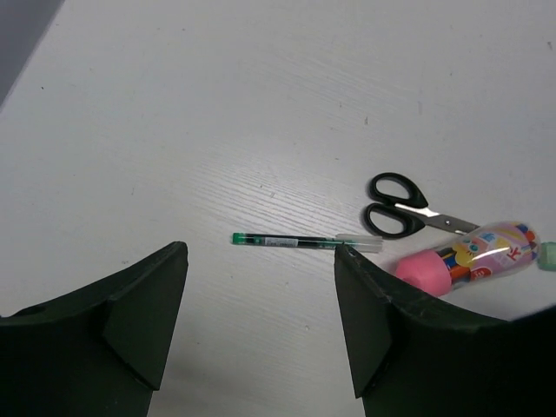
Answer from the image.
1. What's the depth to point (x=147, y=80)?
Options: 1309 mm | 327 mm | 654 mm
327 mm
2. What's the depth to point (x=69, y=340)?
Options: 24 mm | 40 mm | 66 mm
66 mm
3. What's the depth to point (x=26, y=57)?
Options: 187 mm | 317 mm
317 mm
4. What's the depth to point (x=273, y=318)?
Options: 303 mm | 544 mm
303 mm
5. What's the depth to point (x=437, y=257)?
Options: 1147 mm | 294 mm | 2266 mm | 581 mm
294 mm
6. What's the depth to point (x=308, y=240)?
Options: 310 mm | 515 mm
310 mm
